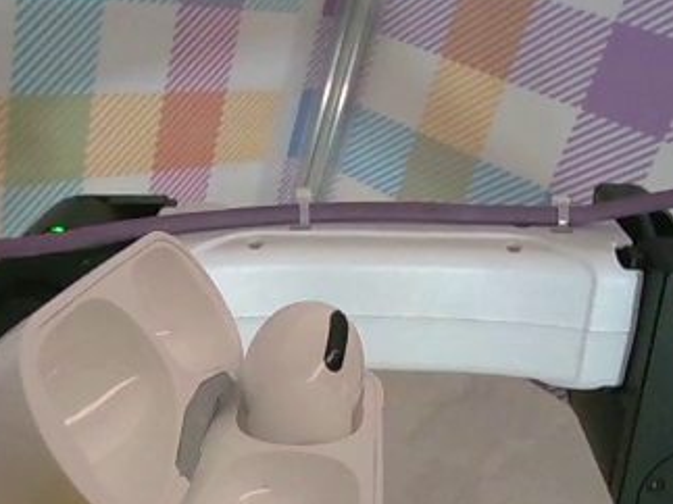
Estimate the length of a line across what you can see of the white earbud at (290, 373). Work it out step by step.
Actual span ≈ 1.5 cm
Endpoints: (242, 373), (363, 373)
Apparent span = 363 − 242 = 121 px
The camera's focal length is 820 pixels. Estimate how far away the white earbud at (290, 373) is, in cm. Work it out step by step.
Depth = focal length × actual span / apparent span = 820 × 1.5 / 121 = 10.2 cm
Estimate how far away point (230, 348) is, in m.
0.11
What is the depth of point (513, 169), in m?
0.89
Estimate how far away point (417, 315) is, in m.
0.30
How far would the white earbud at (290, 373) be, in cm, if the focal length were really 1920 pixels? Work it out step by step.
Depth = focal length × actual span / apparent span = 1920 × 1.5 / 121 = 23.8 cm
